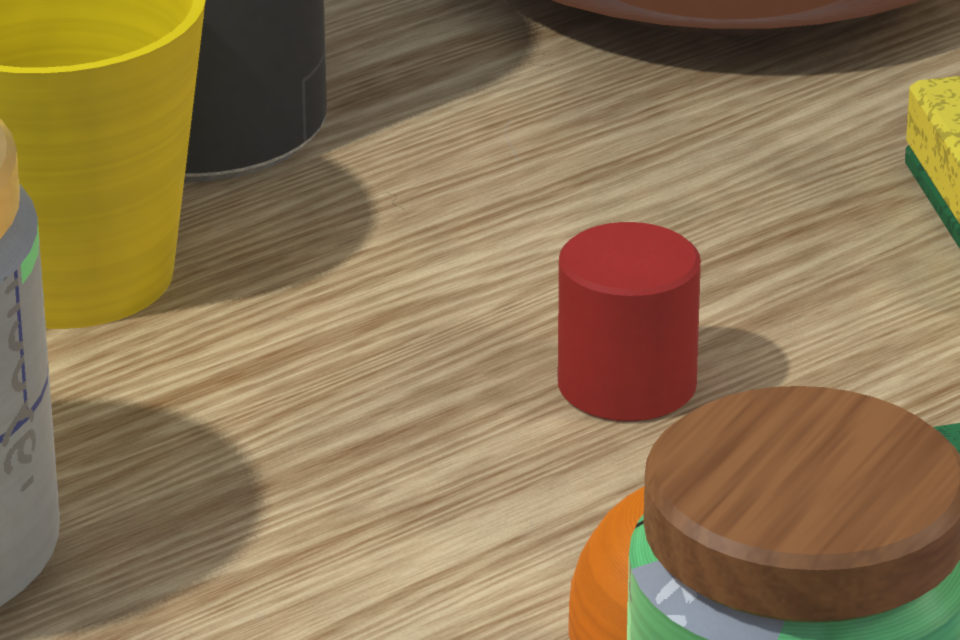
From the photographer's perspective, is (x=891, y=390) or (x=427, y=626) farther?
(x=891, y=390)

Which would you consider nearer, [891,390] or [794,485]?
[794,485]

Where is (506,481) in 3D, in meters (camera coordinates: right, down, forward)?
(0.006, 0.039, 0.921)

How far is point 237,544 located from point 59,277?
108 mm

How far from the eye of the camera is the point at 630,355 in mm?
932

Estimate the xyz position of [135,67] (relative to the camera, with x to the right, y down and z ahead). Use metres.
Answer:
(-0.085, -0.062, 0.938)

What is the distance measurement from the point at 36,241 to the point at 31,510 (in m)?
0.06

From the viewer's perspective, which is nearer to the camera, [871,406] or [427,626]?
[871,406]

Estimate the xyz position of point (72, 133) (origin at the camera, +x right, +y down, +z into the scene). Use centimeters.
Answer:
(-10.1, -4.6, 94.2)

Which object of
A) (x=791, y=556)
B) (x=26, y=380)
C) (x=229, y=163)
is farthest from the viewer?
(x=229, y=163)

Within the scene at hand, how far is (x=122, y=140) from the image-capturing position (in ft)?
3.12

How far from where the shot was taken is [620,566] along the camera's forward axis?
2.631ft

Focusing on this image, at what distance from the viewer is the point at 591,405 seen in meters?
0.94

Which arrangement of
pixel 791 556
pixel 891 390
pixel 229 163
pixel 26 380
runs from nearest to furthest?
1. pixel 791 556
2. pixel 26 380
3. pixel 891 390
4. pixel 229 163

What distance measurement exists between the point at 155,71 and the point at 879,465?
297 mm

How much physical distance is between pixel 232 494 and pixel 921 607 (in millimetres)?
261

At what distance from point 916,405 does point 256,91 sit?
8.16 inches

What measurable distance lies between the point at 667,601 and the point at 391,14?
0.46m

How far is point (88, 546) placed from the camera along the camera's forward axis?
89.8cm

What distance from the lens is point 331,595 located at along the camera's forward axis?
0.88 meters

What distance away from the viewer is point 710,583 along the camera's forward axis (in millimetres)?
691

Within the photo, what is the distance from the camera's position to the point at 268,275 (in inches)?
39.53

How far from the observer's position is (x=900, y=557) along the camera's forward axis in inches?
26.95
